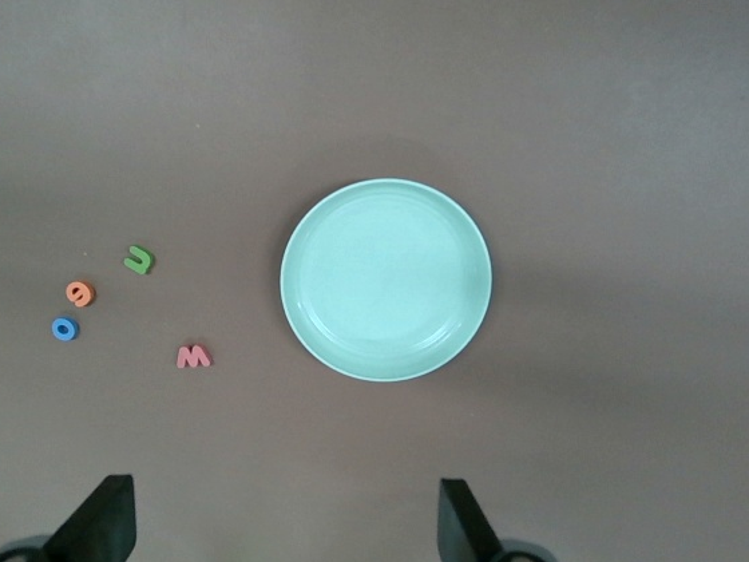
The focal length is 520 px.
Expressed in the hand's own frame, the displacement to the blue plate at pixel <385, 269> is 2.9 inches to the right, 2.0 inches up and 13.7 inches forward.
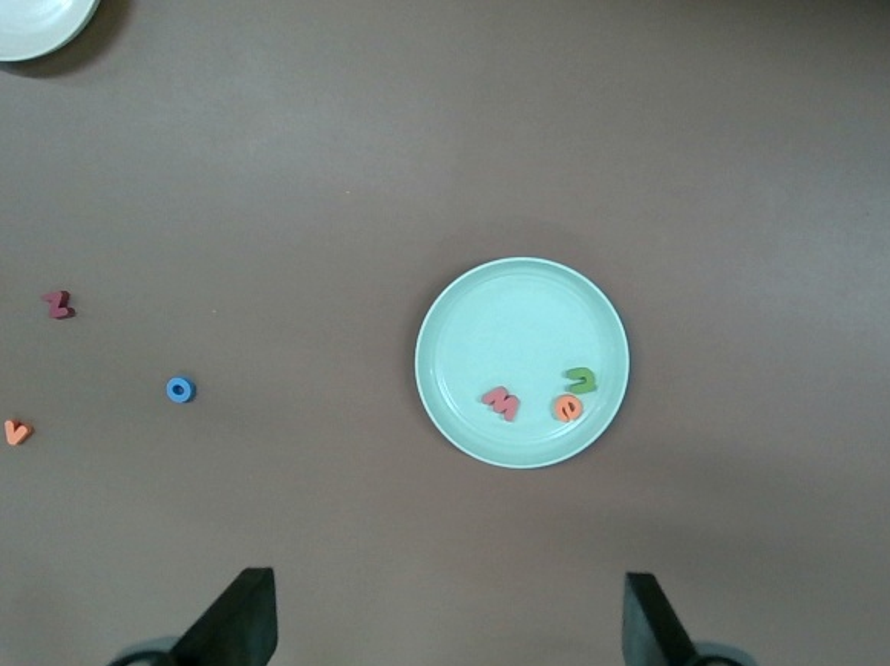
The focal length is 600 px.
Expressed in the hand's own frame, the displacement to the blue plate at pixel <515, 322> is 1.4 inches to the right, 2.3 inches up and 16.0 inches forward.
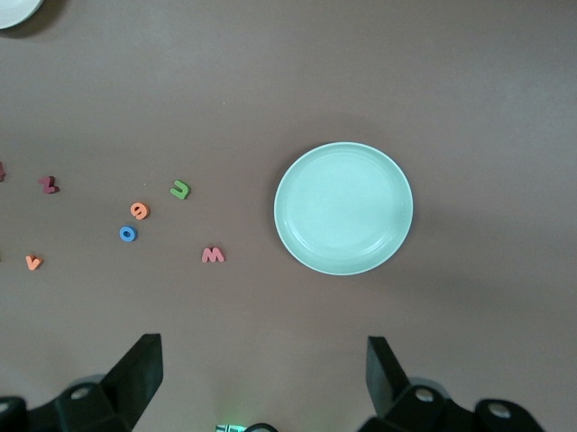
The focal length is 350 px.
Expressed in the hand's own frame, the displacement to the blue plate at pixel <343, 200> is 3.6 inches to the right, 1.7 inches up and 14.1 inches forward.
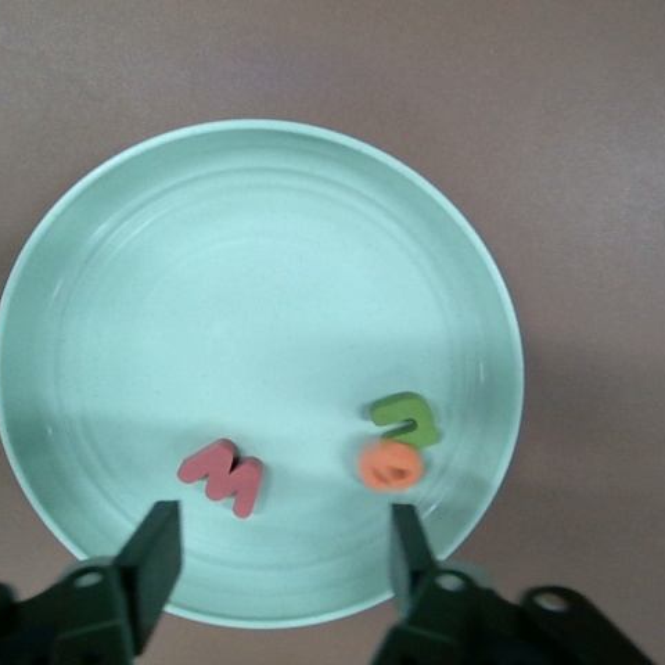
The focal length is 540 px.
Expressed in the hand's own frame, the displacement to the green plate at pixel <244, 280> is 0.8 inches to the left, 3.0 inches up and 2.2 inches forward.
